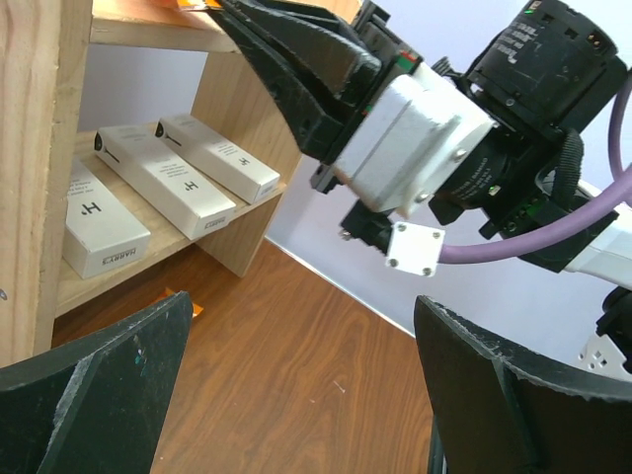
I'm trying to figure out if pixel <330, 203> or pixel <206, 277> is closer to the camera. Which?
=> pixel <206, 277>
distance from camera to pixel <260, 192>?
=> 50.2cm
Seen from the camera, which is farther off, pixel <346, 398> or pixel <562, 93>?
=> pixel <346, 398>
